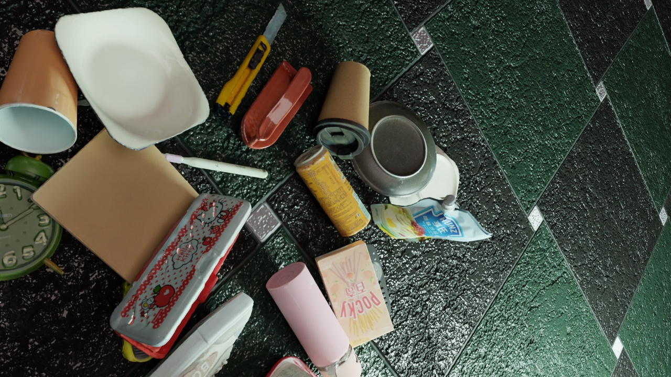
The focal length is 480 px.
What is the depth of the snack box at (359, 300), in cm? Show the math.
Edges: (339, 248), (371, 340)
Real size across the view ≈ 15.6 cm
Size in pixels = √((371 − 339)² + (340 − 248)²) = 97 px
Distance from the camera = focal length × real size ÷ size in pixels = 480 × 15.6 ÷ 97 = 77.2 cm
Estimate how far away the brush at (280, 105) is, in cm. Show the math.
Edges: (305, 67), (248, 147)
Real size across the view ≈ 14.4 cm
Size in pixels = √((305 − 248)² + (147 − 67)²) = 98 px
Distance from the camera = focal length × real size ÷ size in pixels = 480 × 14.4 ÷ 98 = 70.5 cm
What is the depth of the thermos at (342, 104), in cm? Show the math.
Edges: (344, 61), (343, 159)
Real size across the view ≈ 15.9 cm
Size in pixels = √((344 − 343)² + (159 − 61)²) = 98 px
Distance from the camera = focal length × real size ÷ size in pixels = 480 × 15.9 ÷ 98 = 77.9 cm
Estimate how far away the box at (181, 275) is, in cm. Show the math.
Edges: (238, 198), (132, 347)
Real size across the view ≈ 21.8 cm
Size in pixels = √((238 − 132)² + (347 − 198)²) = 183 px
Distance from the camera = focal length × real size ÷ size in pixels = 480 × 21.8 ÷ 183 = 57.2 cm
